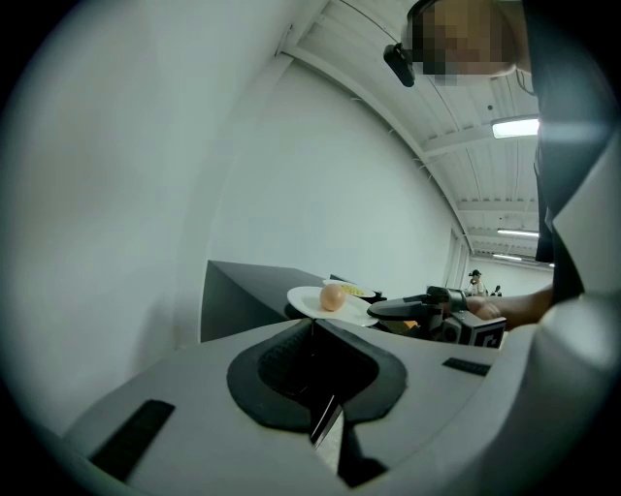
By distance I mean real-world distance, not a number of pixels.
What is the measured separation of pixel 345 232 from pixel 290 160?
2.175 ft

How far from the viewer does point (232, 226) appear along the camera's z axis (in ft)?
2.495

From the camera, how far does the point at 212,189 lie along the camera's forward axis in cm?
67.9

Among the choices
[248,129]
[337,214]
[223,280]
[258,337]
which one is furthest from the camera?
[337,214]

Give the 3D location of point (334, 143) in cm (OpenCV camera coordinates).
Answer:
(18.9, -83.6, 102.3)

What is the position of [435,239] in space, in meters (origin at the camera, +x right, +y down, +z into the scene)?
(2.044, -0.132, 1.981)

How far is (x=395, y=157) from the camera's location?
139.2 cm

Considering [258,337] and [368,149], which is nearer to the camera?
[258,337]

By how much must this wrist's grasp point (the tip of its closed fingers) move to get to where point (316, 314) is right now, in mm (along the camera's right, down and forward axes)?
(0, 34, 70)

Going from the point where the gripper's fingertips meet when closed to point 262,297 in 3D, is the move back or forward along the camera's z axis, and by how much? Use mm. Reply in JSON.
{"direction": "forward", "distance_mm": 106}

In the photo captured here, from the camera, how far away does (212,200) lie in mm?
684

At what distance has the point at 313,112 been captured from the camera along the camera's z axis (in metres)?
0.917

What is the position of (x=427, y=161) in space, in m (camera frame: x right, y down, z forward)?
(1.599, -1.189, 1.518)

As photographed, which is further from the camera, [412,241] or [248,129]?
[412,241]

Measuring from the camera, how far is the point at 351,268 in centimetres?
119.4

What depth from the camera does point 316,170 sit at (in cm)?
97.3

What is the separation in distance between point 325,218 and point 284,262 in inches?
16.69

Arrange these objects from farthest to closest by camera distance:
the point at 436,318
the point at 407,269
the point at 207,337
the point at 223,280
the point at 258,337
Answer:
the point at 407,269
the point at 207,337
the point at 223,280
the point at 436,318
the point at 258,337

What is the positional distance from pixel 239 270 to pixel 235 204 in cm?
56.3

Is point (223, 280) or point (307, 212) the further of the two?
point (307, 212)

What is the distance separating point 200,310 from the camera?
689 millimetres

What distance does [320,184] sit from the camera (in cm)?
99.7

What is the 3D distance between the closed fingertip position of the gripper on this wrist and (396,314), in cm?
14.2

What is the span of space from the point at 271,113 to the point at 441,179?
249.4cm

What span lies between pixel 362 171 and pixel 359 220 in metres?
0.443

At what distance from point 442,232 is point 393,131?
6.498ft

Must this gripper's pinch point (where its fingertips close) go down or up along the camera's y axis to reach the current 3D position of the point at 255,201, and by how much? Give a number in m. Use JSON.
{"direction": "up", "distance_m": 0.329}
